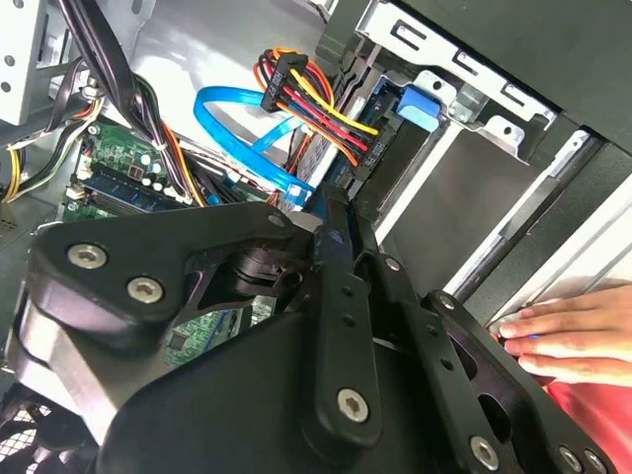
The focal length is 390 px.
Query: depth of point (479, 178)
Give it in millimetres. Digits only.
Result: 232
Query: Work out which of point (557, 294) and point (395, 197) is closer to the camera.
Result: point (395, 197)
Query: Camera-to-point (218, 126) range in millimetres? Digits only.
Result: 167
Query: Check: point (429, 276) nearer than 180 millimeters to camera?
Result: no
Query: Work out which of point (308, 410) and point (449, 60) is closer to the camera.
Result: point (308, 410)
